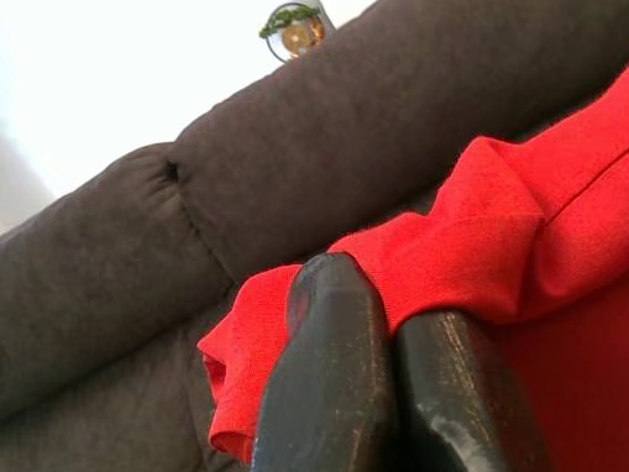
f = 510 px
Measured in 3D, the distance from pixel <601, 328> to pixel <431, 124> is 473 mm.
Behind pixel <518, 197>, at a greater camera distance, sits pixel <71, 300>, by 540 mm.
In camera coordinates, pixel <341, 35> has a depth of 561 mm.
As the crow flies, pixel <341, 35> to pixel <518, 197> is 519 mm.
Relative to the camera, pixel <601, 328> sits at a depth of 86 mm.
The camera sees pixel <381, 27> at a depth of 535 mm.
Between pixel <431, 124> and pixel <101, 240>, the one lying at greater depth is pixel <101, 240>.
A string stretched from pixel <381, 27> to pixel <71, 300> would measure 485 mm.
